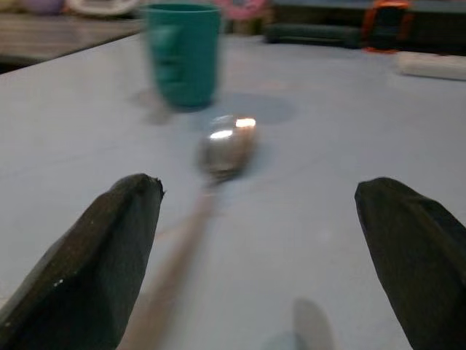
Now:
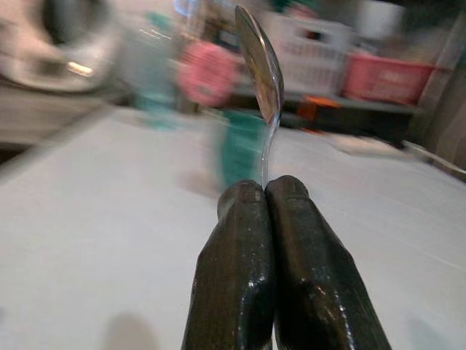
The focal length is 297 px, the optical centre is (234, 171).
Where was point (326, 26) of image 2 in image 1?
out of view
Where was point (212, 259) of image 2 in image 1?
on the gripper
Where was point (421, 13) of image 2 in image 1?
out of view
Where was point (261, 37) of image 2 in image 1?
moved
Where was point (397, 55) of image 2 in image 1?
out of view
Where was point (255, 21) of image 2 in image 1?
moved
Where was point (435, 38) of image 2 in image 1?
out of view
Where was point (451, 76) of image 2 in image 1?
out of view
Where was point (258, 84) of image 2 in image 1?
moved
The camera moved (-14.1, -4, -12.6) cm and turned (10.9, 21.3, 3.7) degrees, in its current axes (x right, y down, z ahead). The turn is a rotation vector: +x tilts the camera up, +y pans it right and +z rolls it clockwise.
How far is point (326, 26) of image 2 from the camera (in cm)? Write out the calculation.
Match in image 1: out of view, so can't triangulate
Estimated depth: about 82.7 cm
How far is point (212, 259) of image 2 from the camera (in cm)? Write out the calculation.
Match in image 1: it moves with the camera, so can't triangulate
Estimated depth: about 6.2 cm
